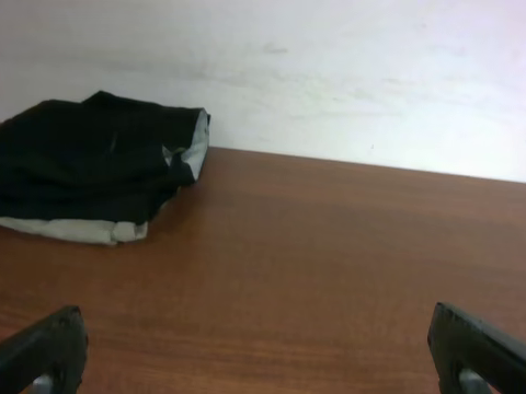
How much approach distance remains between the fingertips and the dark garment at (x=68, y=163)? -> 28.2 centimetres
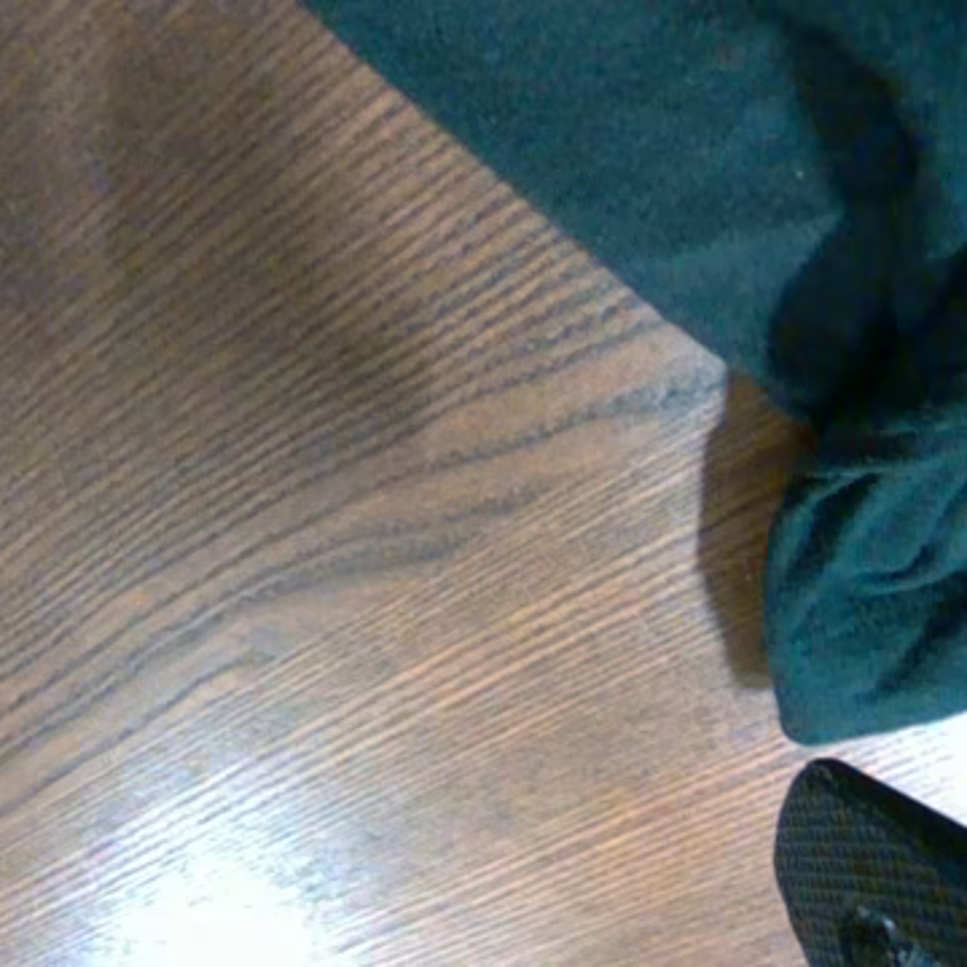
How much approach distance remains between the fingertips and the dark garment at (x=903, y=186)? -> 4.9 centimetres
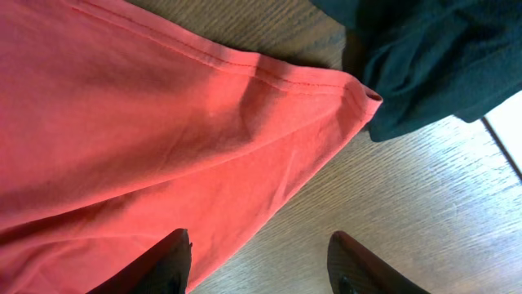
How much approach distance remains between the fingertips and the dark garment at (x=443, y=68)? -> 7.4 centimetres
